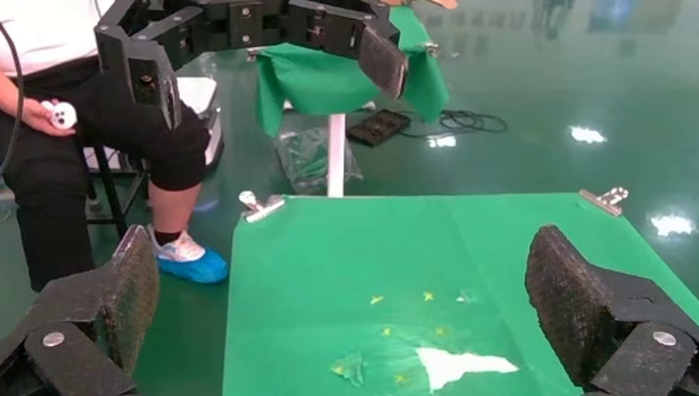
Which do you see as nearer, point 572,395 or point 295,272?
point 572,395

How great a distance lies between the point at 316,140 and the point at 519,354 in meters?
1.824

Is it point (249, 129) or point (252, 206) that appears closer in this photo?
point (252, 206)

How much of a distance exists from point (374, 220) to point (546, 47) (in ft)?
10.078

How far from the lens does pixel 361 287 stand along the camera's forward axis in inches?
30.45

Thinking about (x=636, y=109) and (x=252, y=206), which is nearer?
(x=252, y=206)

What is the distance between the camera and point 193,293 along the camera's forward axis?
5.444 ft

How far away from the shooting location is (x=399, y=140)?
2614 mm

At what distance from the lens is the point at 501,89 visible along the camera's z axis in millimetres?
3075

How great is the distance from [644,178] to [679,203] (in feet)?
0.618

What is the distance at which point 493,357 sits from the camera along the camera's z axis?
2.237 feet

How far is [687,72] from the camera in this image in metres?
3.309

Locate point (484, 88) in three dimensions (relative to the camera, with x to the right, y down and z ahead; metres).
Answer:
(0.706, -0.578, 3.094)

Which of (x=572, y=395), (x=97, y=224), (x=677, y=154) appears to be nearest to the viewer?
(x=572, y=395)

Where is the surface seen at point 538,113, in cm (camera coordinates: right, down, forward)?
(90.4, -40.8, 284.5)

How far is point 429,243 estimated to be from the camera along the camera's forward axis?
0.868 meters

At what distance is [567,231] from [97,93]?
38.41 inches

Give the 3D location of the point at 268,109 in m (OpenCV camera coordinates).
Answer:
(-0.259, -0.279, 1.798)

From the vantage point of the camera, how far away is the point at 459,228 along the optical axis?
0.904m

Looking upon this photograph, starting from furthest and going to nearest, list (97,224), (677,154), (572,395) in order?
(677,154)
(97,224)
(572,395)

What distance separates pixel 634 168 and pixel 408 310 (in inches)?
79.71

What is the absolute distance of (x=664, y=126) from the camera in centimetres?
274.8

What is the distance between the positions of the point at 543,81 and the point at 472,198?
2.413 metres
